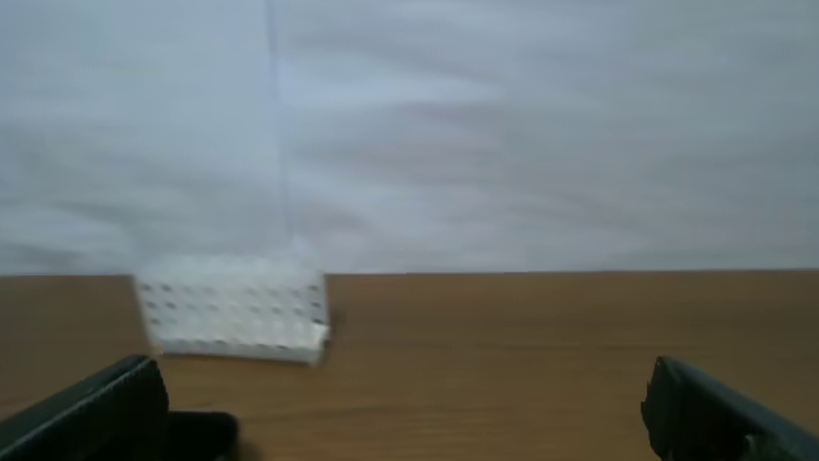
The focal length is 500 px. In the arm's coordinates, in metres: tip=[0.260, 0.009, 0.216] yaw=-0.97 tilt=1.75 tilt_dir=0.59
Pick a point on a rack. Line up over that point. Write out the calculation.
Rack: pixel (232, 309)
Spot straight below the gripper: below the image
Offset right in the image ≈ -0.182 m
Offset up in the image ≈ 0.353 m
Image right, in the arm's axes = (cos(yaw), sin(yaw)) = (cos(-0.97), sin(-0.97)) = (0.565, -0.825)
Image up, in the arm's axes = (-sin(yaw), cos(yaw)) = (0.825, 0.565)
Move = offset right × image right + offset up × image up = -0.182 × (0.565, -0.825) + 0.353 × (0.825, 0.565) = (0.188, 0.350) m
New position = tip + move = (0.260, 0.009) + (0.188, 0.350) = (0.448, 0.359) m
Length of the move = √(0.188² + 0.350²) = 0.397 m
Already lined up (within 0.02 m)? 0.397 ≥ 0.02, so no
